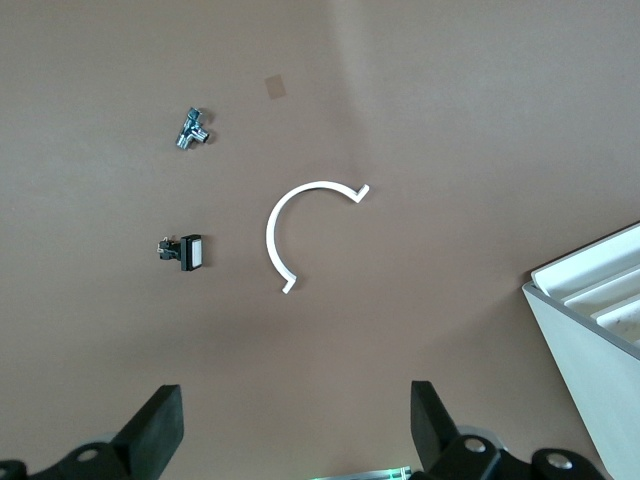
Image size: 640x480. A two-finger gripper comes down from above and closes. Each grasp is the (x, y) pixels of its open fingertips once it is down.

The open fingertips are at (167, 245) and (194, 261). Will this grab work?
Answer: No

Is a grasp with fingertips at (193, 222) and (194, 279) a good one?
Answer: Yes

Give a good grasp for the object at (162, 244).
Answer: [[183, 227], [189, 275]]

